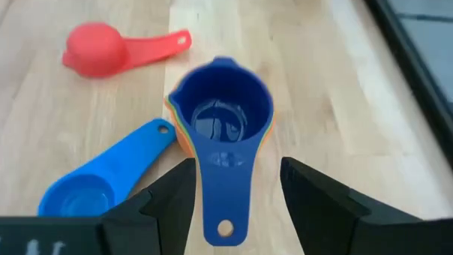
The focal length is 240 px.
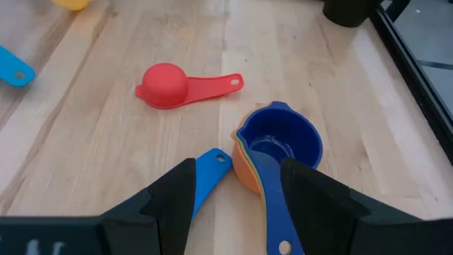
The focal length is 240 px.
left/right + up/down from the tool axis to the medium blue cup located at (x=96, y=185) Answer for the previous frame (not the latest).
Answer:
Left by 0.104 m; down by 0.055 m
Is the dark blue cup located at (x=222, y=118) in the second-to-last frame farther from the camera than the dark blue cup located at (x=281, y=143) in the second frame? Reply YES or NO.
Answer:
NO
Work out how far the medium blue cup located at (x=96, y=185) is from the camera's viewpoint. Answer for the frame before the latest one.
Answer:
0.191 m
